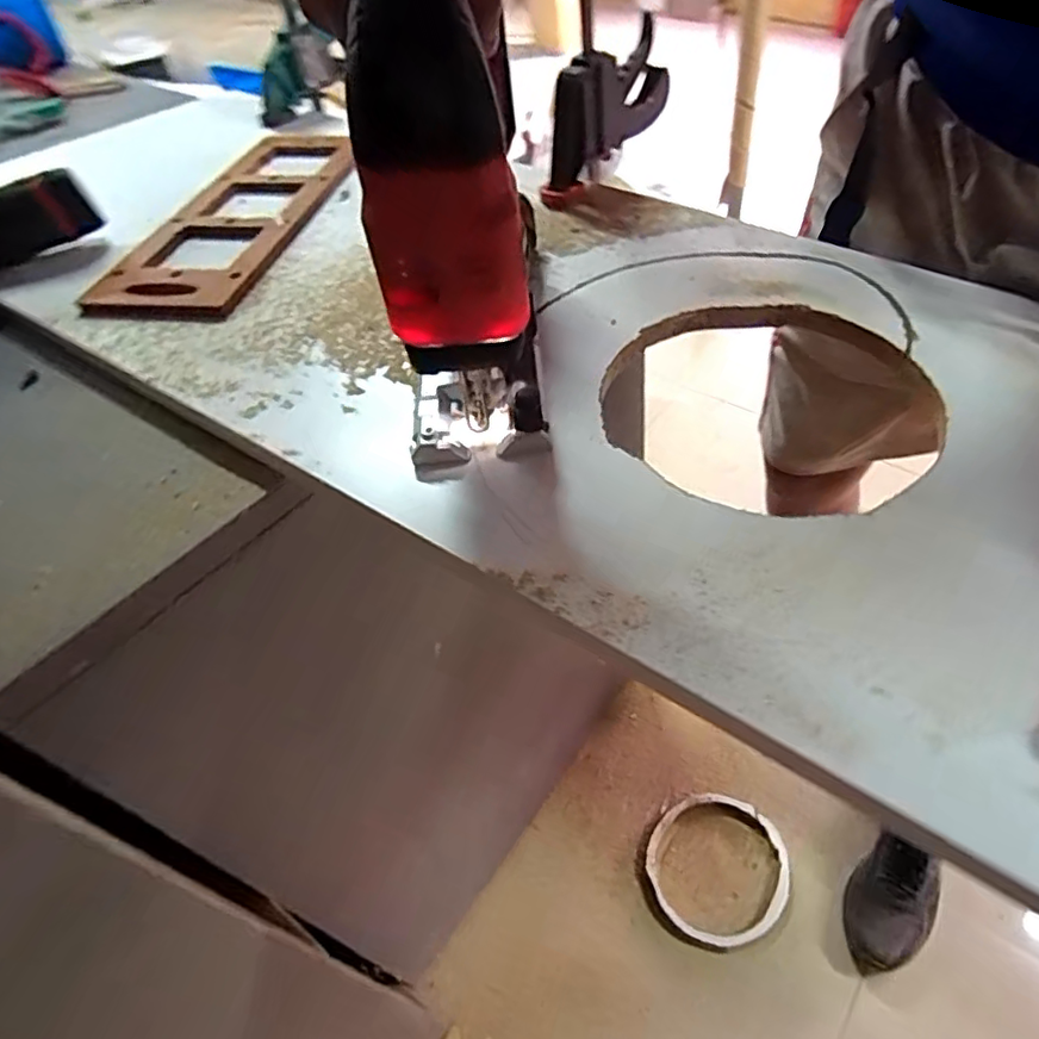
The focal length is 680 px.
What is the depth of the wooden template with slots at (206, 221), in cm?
57.6
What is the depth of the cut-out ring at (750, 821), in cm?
97.0
